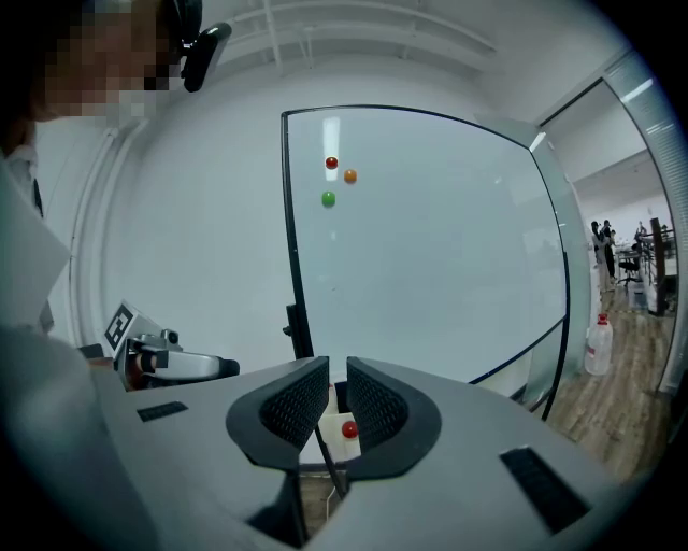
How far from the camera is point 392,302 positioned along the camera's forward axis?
34.3 cm

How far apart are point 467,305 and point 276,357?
0.482 meters

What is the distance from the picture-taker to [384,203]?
0.351 m

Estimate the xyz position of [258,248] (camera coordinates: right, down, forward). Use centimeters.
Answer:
(-19.3, -6.4, 34.4)

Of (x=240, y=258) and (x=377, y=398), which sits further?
(x=240, y=258)

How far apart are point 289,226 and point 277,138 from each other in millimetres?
281

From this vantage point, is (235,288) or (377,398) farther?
(235,288)

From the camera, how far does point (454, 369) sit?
34.1 cm

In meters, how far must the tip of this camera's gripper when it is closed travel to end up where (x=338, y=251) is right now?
0.260

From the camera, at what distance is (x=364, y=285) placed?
0.342 m

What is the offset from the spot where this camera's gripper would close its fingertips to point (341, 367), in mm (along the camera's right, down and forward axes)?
(4, 150, 226)

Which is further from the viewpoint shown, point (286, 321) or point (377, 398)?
point (286, 321)

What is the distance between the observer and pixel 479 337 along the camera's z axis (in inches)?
13.69

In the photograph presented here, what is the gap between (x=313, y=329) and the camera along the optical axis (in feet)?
1.099

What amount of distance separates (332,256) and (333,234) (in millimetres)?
50

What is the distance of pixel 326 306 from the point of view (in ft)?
1.109

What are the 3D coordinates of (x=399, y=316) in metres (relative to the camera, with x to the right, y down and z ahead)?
(0.125, 0.091, 0.342)

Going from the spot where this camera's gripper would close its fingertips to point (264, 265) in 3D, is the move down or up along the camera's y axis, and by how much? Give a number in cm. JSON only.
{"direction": "up", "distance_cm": 7.7}

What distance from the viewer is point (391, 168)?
35.6cm

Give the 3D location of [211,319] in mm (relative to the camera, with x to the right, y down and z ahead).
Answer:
(-333, 109, 338)

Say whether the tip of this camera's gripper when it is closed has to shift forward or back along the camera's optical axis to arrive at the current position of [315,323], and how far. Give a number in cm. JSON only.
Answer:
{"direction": "forward", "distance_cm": 22.9}

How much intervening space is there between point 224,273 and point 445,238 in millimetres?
546

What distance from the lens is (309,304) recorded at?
1.106 feet

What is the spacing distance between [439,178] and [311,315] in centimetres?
47.9

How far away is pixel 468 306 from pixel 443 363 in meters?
0.157
